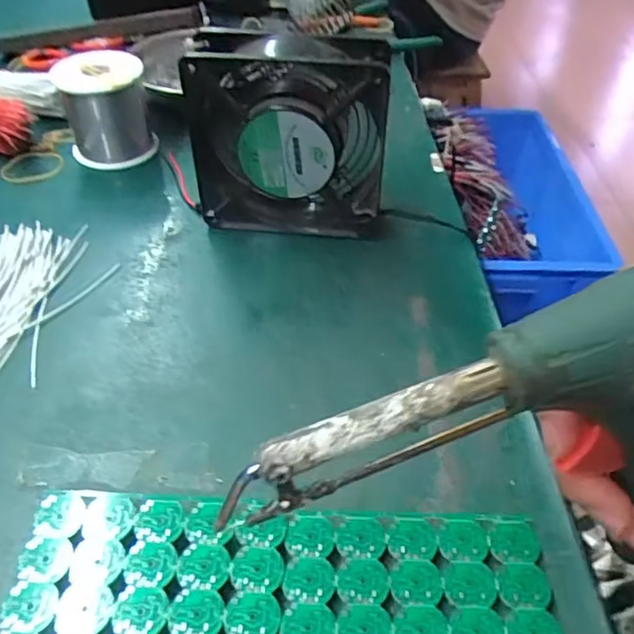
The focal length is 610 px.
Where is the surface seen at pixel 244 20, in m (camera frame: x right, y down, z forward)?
(-0.085, -0.347, 0.710)

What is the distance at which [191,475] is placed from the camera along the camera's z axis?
0.286 metres

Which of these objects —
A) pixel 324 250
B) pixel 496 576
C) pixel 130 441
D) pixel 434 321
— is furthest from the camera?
pixel 324 250

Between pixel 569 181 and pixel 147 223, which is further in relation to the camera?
pixel 569 181

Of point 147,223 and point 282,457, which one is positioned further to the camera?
point 147,223

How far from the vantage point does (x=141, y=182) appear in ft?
1.543

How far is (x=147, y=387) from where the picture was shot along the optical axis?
0.322m

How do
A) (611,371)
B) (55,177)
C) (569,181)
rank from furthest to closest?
(569,181)
(55,177)
(611,371)

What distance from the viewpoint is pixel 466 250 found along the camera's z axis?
407 millimetres

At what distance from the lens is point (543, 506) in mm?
277

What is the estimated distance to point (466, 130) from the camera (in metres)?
1.245

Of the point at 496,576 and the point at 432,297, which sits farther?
the point at 432,297

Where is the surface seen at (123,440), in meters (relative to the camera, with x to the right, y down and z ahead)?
(-0.096, 0.061, 0.299)

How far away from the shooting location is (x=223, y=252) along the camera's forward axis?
0.404 metres

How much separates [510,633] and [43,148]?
18.56 inches

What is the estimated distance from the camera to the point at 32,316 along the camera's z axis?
0.354 metres

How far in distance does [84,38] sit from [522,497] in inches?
22.69

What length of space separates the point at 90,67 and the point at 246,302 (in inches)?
9.16

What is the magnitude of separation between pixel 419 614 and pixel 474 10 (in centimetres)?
128.4

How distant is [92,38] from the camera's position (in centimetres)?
59.5

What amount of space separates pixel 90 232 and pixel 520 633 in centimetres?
34.6

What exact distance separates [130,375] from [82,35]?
428 millimetres

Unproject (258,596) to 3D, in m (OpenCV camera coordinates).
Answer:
(-0.023, 0.110, 0.239)
